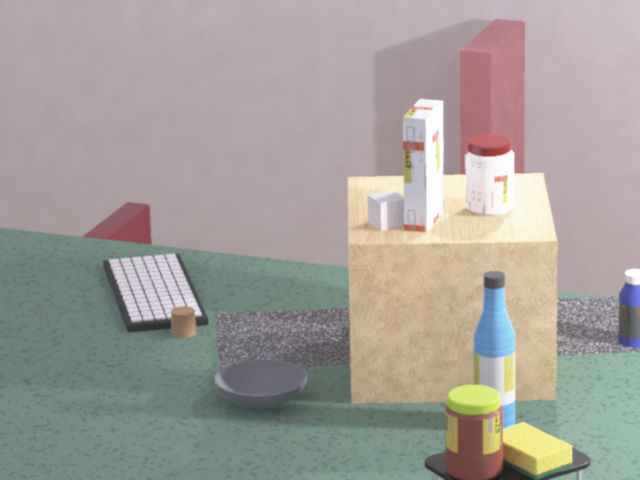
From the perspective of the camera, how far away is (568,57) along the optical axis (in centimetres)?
665.1

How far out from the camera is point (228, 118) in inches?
277.81

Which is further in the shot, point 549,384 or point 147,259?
point 147,259

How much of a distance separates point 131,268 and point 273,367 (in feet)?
1.713

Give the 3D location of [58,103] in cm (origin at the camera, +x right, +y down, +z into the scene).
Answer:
(-67.6, -35.3, 723.2)

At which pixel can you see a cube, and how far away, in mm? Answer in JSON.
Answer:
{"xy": [385, 210], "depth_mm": 4098}

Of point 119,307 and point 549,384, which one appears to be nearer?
point 549,384

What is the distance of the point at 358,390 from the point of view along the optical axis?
4.132 meters

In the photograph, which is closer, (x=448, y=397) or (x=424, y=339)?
(x=448, y=397)

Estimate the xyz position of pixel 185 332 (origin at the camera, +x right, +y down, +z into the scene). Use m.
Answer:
(-0.211, 0.145, 4.391)

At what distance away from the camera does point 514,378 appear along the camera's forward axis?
402.8 centimetres

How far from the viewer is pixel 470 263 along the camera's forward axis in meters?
4.062

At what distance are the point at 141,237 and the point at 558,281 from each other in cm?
141.6

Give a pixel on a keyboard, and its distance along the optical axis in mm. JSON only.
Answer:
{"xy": [152, 291], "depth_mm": 4541}

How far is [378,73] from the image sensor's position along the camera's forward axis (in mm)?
6855

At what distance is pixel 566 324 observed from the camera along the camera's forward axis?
4412 millimetres

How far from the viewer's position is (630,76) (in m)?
6.608

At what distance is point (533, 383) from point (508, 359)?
138mm

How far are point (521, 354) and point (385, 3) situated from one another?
2.779 metres
